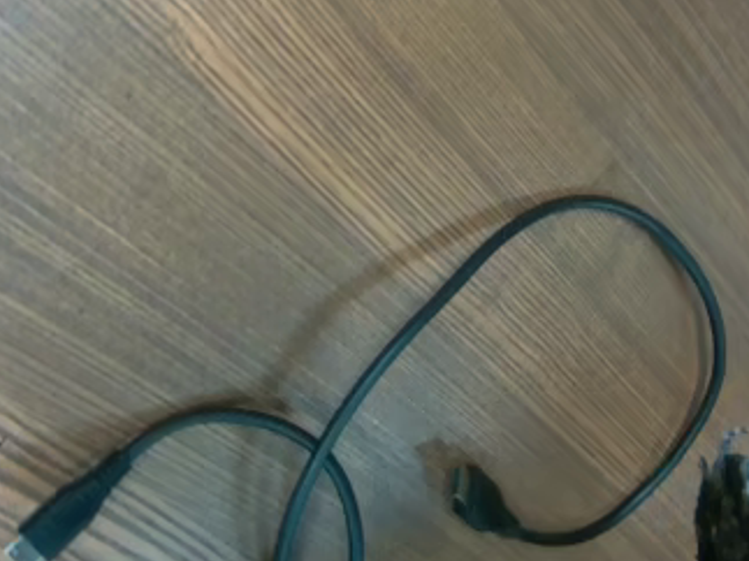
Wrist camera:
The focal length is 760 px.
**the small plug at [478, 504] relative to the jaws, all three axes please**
54 millimetres right, 183 millimetres down, 168 millimetres forward

